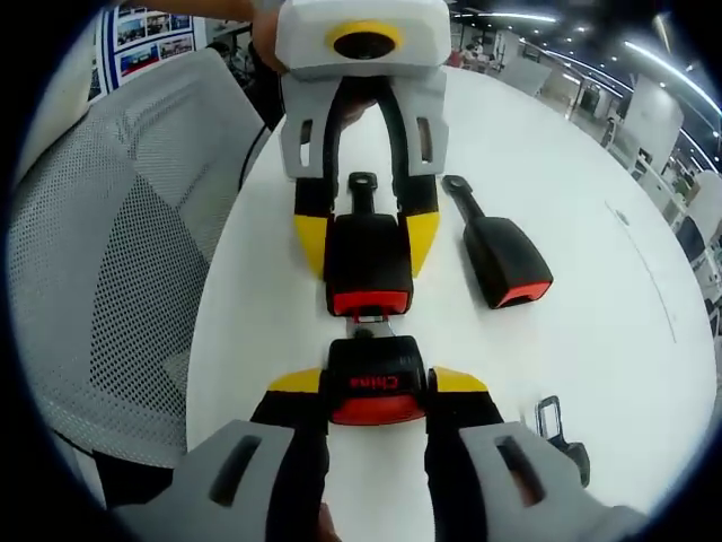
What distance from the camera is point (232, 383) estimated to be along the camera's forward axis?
0.401ft

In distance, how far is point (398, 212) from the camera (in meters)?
0.148

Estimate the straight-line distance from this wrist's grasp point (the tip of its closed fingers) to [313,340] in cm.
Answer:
4.6

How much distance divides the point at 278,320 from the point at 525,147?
46.2cm

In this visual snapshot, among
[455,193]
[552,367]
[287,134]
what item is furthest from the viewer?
[455,193]

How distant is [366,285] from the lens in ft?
0.439

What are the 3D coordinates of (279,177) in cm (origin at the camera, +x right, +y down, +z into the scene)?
(-10.1, -10.9, 24.9)

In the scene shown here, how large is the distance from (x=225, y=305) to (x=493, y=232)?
0.690 ft

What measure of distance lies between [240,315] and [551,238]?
306 mm

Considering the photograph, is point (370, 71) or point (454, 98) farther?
point (454, 98)

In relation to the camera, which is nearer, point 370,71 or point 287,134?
point 370,71

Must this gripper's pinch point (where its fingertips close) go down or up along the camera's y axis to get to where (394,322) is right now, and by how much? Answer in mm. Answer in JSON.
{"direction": "up", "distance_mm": 29}

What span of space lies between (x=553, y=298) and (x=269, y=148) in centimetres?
39.3

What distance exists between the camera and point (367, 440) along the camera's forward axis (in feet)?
0.359

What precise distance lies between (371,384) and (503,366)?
9.7 centimetres

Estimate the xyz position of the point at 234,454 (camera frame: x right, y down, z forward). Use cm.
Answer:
(-3.7, 5.0, 4.4)

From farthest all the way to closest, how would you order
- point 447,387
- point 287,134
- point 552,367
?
point 552,367, point 287,134, point 447,387

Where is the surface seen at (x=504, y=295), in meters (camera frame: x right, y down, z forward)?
(0.091, 0.015, 0.138)

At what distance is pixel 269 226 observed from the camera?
0.203 meters

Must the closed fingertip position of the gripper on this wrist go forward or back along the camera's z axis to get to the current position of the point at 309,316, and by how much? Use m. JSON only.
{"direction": "forward", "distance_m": 0.029}

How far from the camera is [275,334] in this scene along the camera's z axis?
145 mm

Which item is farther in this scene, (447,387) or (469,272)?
(469,272)

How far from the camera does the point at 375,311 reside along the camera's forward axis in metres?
0.141

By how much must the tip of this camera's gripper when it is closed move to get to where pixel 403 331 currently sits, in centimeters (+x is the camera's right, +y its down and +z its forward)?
(2.0, -2.3, 2.5)

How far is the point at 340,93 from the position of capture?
0.099 metres

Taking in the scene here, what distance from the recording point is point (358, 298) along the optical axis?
135mm

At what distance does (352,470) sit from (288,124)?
192mm
